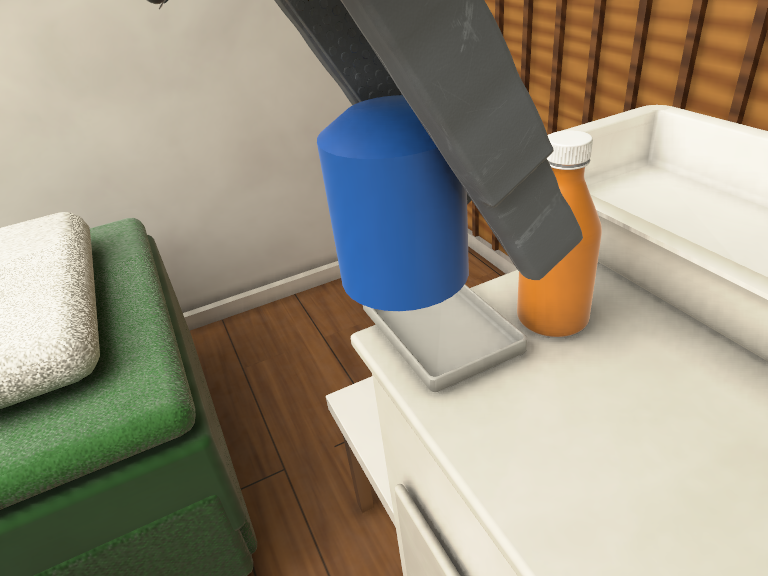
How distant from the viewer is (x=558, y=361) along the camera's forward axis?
428 mm

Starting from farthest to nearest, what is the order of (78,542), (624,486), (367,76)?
(78,542) → (624,486) → (367,76)

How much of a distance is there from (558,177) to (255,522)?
3.876 ft

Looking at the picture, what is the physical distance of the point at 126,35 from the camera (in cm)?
148.2

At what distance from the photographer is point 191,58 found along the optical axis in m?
1.578

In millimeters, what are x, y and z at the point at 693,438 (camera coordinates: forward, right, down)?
(357, 203, 99)

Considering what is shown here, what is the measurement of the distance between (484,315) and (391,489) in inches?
9.20

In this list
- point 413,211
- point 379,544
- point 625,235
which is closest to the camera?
point 413,211

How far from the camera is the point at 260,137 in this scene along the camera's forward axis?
177.6 cm

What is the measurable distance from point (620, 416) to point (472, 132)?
30.3 centimetres

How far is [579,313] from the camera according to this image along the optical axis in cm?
43.6

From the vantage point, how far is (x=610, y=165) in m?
0.670

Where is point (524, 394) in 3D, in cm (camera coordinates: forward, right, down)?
(40.3, 10.4, 7.9)

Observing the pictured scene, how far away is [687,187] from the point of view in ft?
2.057

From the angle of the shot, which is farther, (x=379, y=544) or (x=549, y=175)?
(x=379, y=544)

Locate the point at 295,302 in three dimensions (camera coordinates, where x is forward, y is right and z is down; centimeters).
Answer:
(201.9, -32.8, 5.4)

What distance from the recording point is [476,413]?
393 millimetres

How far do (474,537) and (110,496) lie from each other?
693 millimetres

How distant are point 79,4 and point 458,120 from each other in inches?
64.99

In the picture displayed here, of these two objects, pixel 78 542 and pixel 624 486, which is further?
pixel 78 542

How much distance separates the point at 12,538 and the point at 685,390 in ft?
3.026

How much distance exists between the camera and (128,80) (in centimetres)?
153.4

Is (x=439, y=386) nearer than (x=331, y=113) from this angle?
Yes
